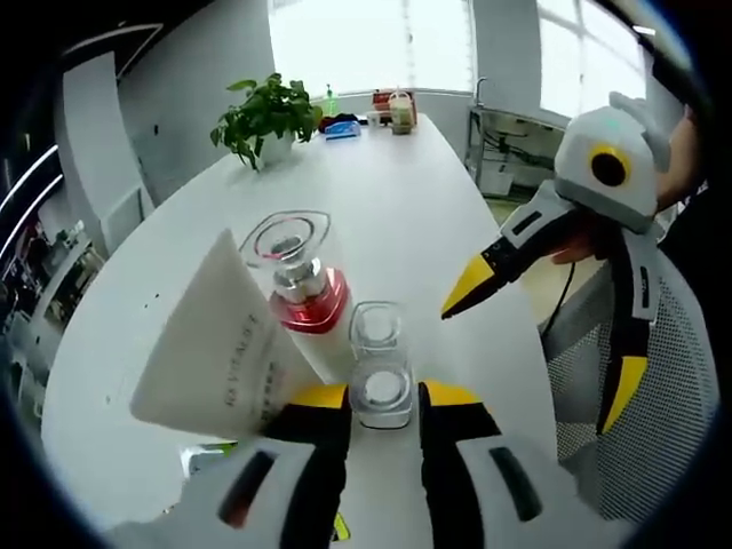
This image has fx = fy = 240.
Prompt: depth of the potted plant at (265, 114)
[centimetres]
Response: approximately 55.3 centimetres

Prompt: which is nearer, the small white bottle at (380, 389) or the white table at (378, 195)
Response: the small white bottle

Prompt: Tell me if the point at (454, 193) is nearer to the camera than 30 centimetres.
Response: no

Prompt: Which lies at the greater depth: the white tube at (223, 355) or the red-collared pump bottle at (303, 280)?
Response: the red-collared pump bottle

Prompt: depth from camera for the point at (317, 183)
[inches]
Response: approximately 21.6 inches

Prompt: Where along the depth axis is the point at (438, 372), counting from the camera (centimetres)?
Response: approximately 21.1 centimetres

